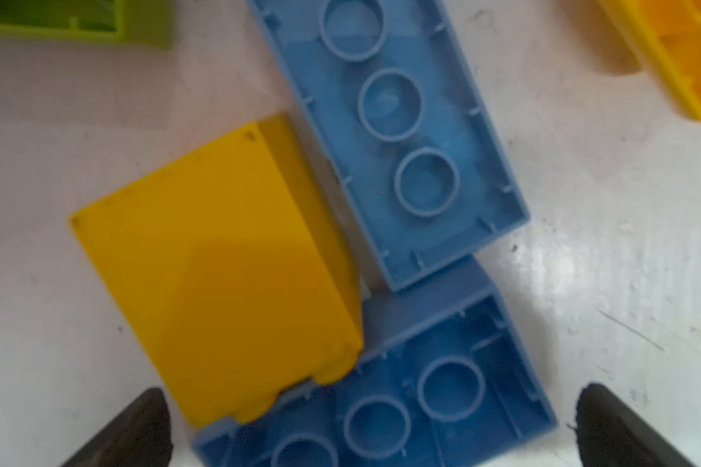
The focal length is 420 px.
Tearing strips off a print of this image starting at its top, which of the upside-down blue brick seen at (412, 432) or the yellow brick seen at (217, 263) is torn away first? the yellow brick
Going straight to the upside-down blue brick seen at (412, 432) from the yellow brick seen at (217, 263), does the wrist move toward the image's right or left side? right
If this photo were rotated 180 degrees, which side of the yellow brick seen at (217, 263) would the upside-down blue brick seen at (412, 432) be on: left or right? left
